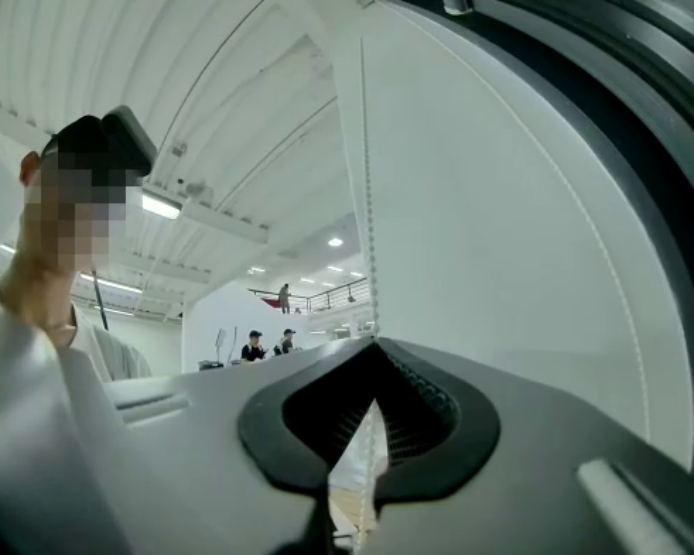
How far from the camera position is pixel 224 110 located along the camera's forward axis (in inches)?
38.88

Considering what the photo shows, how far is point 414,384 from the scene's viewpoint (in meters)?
0.076

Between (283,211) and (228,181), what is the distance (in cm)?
59.6

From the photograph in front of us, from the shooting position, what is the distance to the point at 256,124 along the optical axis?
1123 millimetres

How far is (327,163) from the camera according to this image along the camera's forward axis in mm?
1502

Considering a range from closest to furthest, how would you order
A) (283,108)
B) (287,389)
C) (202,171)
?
(287,389)
(283,108)
(202,171)

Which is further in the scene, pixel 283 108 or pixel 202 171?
pixel 202 171

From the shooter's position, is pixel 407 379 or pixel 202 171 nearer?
pixel 407 379

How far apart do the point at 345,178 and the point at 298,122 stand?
63.7cm

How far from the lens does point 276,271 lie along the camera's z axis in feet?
14.356

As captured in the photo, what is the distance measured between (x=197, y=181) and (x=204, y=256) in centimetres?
141.6

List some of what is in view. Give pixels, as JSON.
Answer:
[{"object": "blind", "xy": [525, 237]}, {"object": "chain", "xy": [366, 167]}]

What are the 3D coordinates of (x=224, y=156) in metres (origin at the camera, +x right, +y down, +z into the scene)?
(-0.923, -0.830, 1.310)

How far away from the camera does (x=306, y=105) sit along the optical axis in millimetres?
1034

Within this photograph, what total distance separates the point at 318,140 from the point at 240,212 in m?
1.110

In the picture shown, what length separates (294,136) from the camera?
123.9 centimetres

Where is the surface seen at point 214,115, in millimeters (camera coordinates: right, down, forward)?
(-867, -944, 1000)

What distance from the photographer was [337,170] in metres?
1.582
